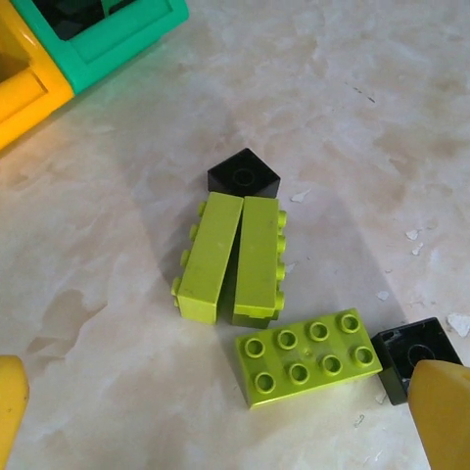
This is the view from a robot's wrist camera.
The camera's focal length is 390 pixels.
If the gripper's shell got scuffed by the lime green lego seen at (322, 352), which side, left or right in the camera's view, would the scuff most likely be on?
Right.
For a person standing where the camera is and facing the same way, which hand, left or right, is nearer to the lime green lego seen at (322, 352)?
Right.
